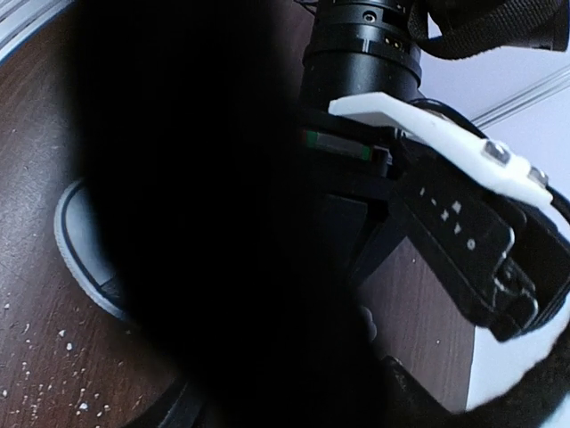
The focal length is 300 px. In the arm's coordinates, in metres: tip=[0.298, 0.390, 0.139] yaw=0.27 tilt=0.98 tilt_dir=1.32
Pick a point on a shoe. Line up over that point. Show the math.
Shoe: at (92, 269)
Spot straight below the gripper: (186, 349)
Error right in the picture ~ -0.069 m
Error up in the picture ~ 0.040 m
Picture right, in the arm's axes = (cos(yaw), sin(yaw)) = (cos(0.27), sin(0.27)) = (0.964, 0.267)
Picture up, in the arm's axes = (-sin(yaw), cos(yaw)) = (-0.267, 0.964)
Move = error right * picture right + error up * picture up = -0.069 * (0.964, 0.267) + 0.040 * (-0.267, 0.964) = (-0.077, 0.020) m
Target = tip + move = (0.298, 0.390) + (-0.077, 0.020) = (0.221, 0.410) m
Distance to move = sqrt((-0.077)**2 + 0.020**2) = 0.080 m
Lined up already (within 0.02 m)? 0.080 >= 0.02, so no
